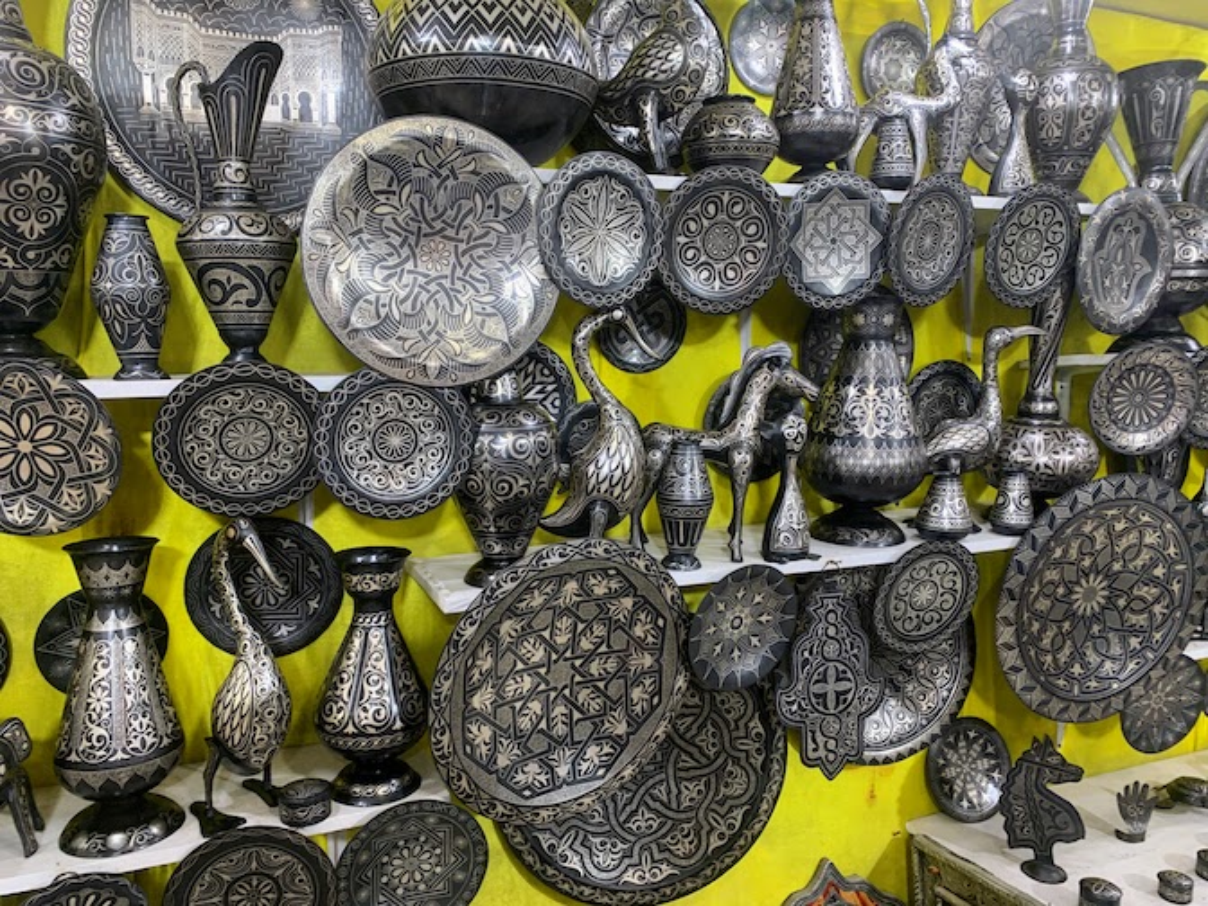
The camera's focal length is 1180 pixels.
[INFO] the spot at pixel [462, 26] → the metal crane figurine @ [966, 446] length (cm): 70.8
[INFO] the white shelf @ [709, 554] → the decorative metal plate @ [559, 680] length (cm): 21.0
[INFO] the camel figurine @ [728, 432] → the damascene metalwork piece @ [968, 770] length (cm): 62.8
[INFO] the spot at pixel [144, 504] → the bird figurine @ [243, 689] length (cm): 22.8
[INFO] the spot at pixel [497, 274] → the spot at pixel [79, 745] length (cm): 56.8
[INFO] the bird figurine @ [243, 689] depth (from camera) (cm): 105.0
